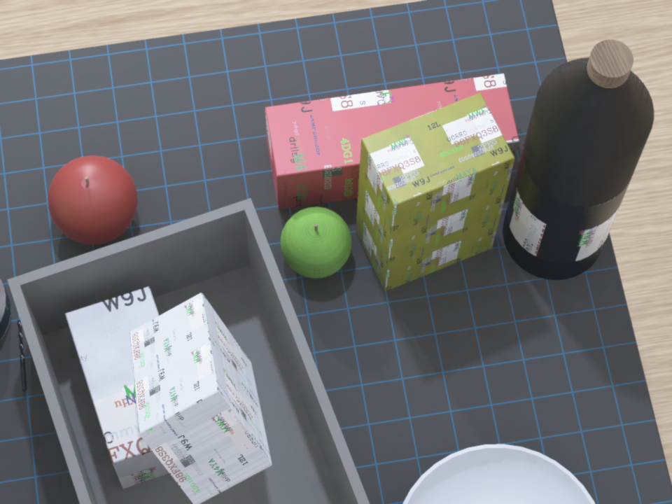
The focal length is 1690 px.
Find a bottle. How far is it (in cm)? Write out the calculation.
Pixel: (577, 162)
Edge pixels: (525, 137), (630, 180)
Apparent size = √((630 - 525)² + (180 - 137)²) = 113 px
Actual size ≈ 8.6 cm
Depth = focal length · actual size / apparent size = 1690 · 8.6 / 113 = 128.6 cm
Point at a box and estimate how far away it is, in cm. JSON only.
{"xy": [198, 400], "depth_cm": 116.0}
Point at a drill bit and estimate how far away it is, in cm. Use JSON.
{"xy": [22, 358], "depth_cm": 141.1}
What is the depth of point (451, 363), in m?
1.417
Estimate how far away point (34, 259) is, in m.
1.448
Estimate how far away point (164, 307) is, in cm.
143.0
